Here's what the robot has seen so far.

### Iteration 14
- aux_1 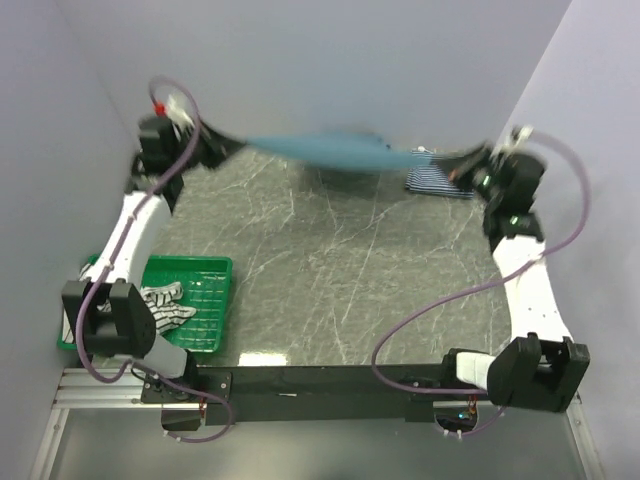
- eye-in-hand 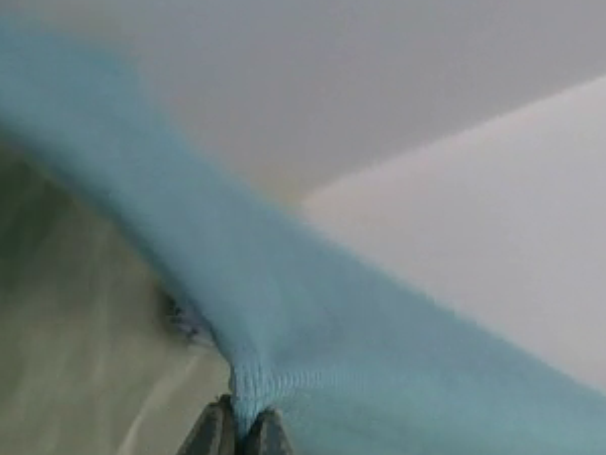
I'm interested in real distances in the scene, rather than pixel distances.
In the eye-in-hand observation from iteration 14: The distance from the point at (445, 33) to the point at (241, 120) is 20.0 cm.

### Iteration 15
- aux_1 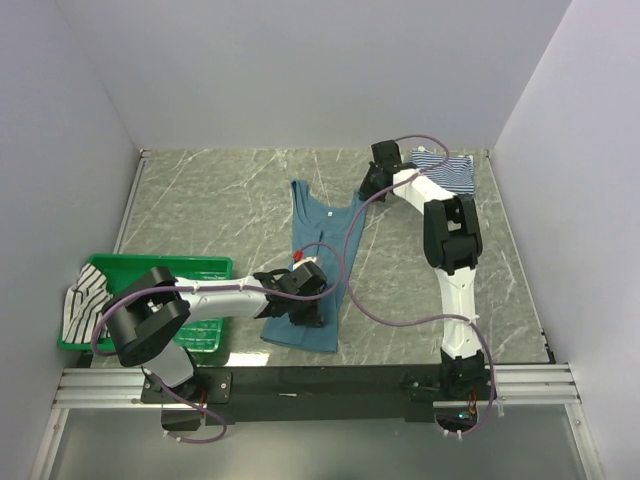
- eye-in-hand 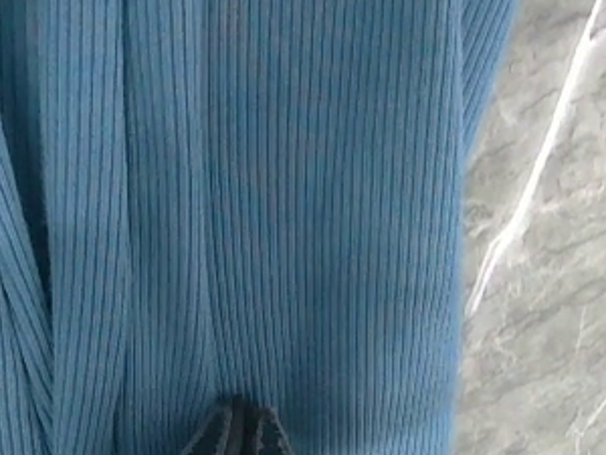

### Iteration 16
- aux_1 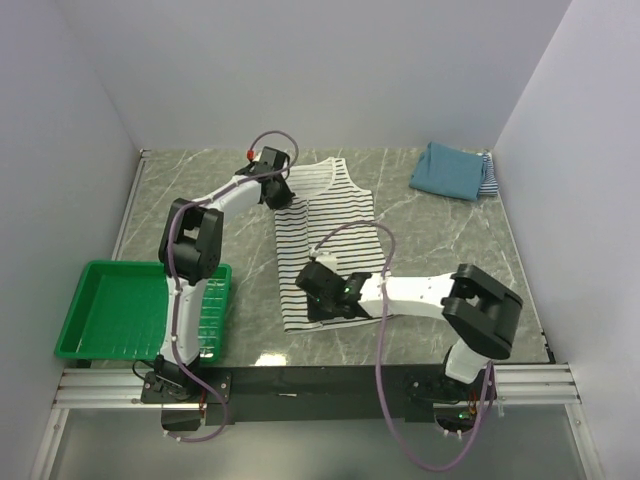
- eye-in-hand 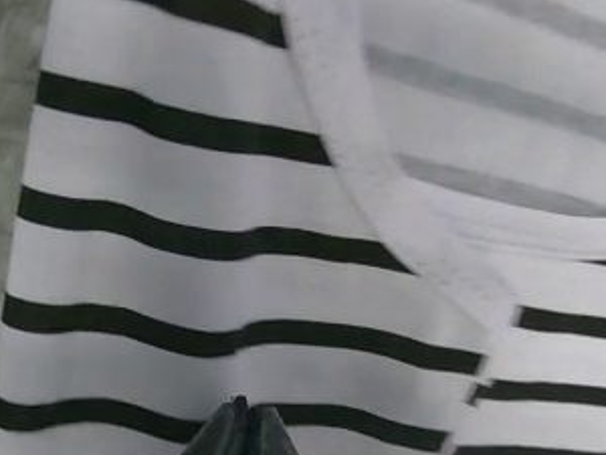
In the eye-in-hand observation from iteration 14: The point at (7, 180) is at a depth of 61.0 cm.
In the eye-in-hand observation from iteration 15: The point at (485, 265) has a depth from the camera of 16.3 cm.
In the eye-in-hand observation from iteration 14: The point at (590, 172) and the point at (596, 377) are 21.4 cm apart.
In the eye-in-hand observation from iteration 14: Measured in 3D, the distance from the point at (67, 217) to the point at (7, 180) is 6.1 cm.
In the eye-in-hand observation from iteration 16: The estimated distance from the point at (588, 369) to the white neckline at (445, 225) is 6.4 cm.
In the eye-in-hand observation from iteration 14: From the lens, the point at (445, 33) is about 68.7 cm away.
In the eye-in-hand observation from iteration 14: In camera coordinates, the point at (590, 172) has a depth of 85.1 cm.
